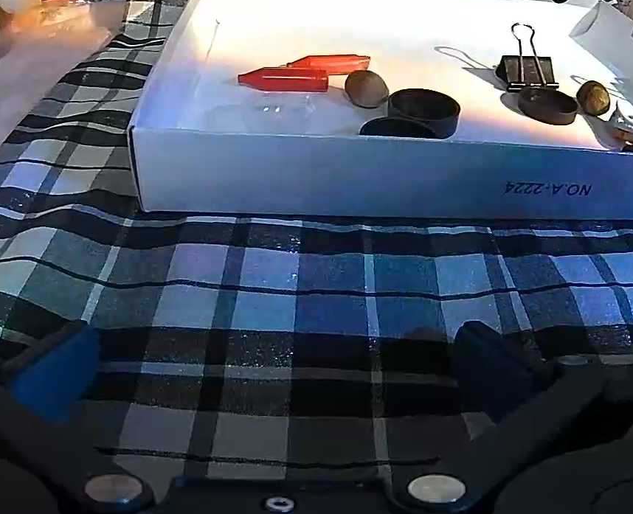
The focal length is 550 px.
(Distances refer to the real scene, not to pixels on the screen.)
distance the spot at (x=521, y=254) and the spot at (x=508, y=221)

1.8 cm

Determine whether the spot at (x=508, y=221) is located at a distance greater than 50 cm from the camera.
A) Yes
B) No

B

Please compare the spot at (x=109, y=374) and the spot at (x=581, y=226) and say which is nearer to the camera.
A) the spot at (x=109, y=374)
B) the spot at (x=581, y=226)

A

